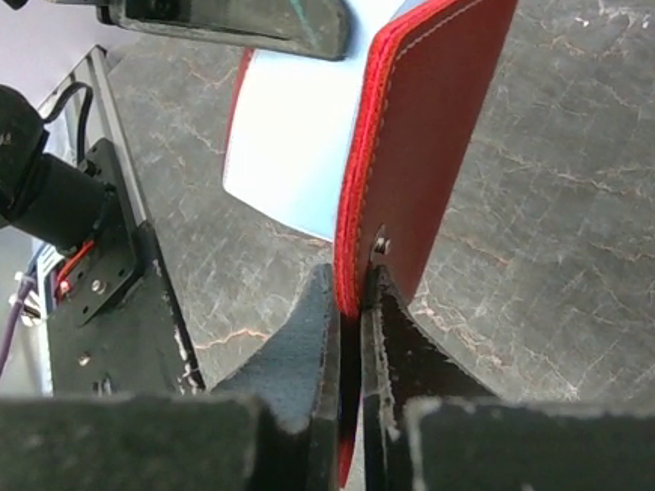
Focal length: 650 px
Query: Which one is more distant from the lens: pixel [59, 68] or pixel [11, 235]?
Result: pixel [59, 68]
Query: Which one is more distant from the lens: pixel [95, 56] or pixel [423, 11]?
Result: pixel [95, 56]
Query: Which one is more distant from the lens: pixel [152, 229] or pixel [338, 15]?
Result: pixel [152, 229]
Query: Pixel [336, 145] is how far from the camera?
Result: 7.2 inches
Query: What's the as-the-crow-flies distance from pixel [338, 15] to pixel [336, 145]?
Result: 1.4 inches
